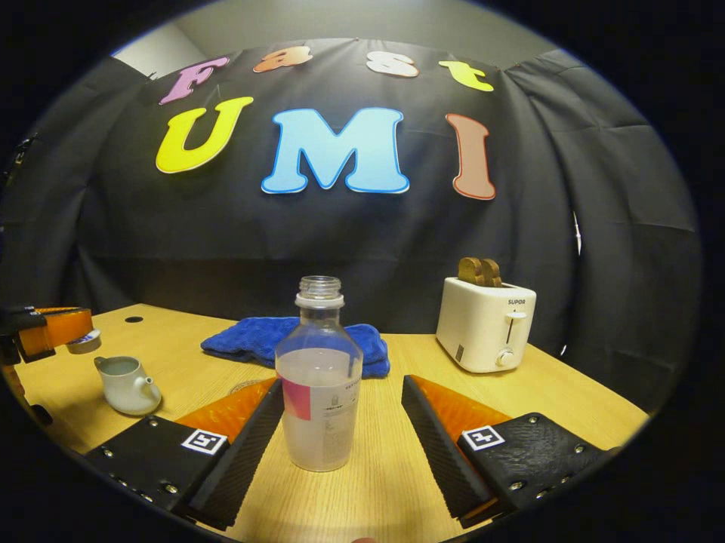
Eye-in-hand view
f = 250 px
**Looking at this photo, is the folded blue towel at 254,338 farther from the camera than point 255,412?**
yes

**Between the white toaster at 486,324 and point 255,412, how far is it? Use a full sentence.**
Between point 255,412 and the white toaster at 486,324, the distance is 34.1cm.

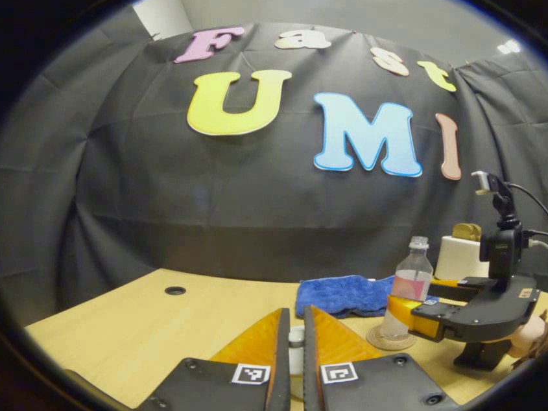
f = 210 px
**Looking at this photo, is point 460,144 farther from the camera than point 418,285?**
yes

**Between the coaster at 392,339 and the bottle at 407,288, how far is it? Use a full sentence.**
Between the bottle at 407,288 and the coaster at 392,339, the distance is 12.5cm.

